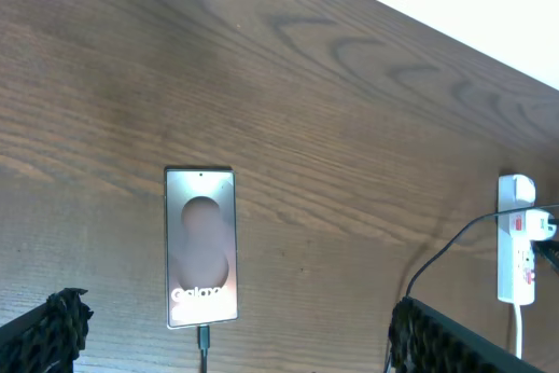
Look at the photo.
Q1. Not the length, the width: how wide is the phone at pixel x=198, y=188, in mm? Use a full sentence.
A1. Side to side, the width of the phone at pixel x=198, y=188 is about 78 mm.

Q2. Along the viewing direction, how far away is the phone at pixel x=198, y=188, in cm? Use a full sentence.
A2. Along the camera's viewing axis, the phone at pixel x=198, y=188 is 37.6 cm out.

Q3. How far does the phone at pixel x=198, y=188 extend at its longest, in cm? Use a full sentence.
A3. The object referred to as the phone at pixel x=198, y=188 is roughly 16.4 cm long.

